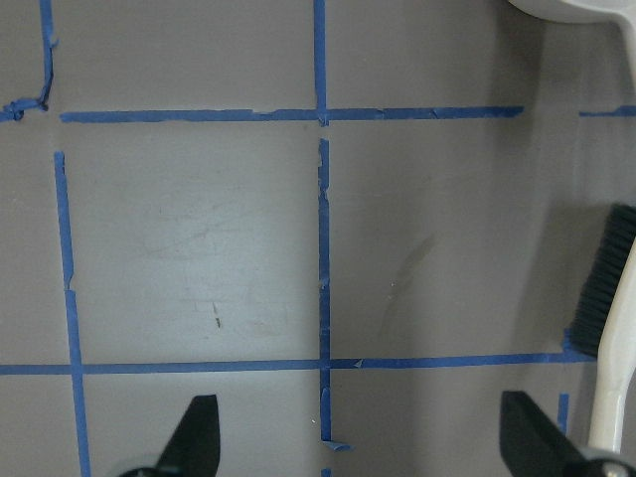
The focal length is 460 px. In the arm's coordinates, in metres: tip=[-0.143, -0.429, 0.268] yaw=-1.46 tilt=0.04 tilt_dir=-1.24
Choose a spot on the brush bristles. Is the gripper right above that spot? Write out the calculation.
Brush bristles: at (601, 297)
Where the gripper would land: (325, 270)
Gap right in the picture ≈ 0.269 m
Gap up in the picture ≈ -0.035 m
Picture right, in the arm's axes = (cos(yaw), sin(yaw)) = (cos(-1.46), sin(-1.46)) = (0.111, -0.994)
Picture up, in the arm's axes = (-sin(yaw), cos(yaw)) = (0.994, 0.111)
Move = gap right × picture right + gap up × picture up = 0.269 × (0.111, -0.994) + (-0.035) × (0.994, 0.111) = (-0.005, -0.271) m
Target = tip + move = (-0.143, -0.429) + (-0.005, -0.271) = (-0.148, -0.700) m
Distance to move = √((-0.005)² + (-0.271)²) = 0.271 m
Lined up (within 0.02 m)? 0.271 ≥ 0.02, so no
